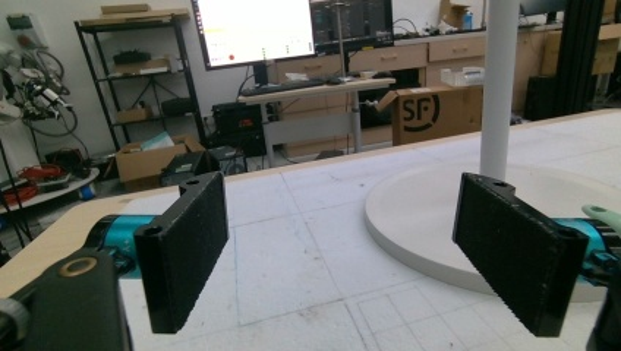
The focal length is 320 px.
<question>If you measured from the camera, would point (71, 63) or point (390, 198) be closer?
a: point (390, 198)
b: point (71, 63)</question>
<answer>a</answer>
<question>How far is point (390, 198) located from point (432, 275)?
a: 10 cm
b: 22 cm</question>
<answer>a</answer>
<question>How much deeper does point (605, 82) sit in the image than point (56, 111)?
a: 142 cm
b: 78 cm</question>
<answer>b</answer>
<question>Distance, point (71, 63) to point (56, 111)?
a: 54 cm
b: 29 cm
c: 99 cm</question>
<answer>a</answer>
<question>Judge whether point (462, 24) lies more than 230 cm away from the camera.
a: Yes
b: No</question>
<answer>a</answer>
<question>Out of point (432, 275) and point (593, 89), which is closer in?
a: point (593, 89)
b: point (432, 275)</question>
<answer>b</answer>
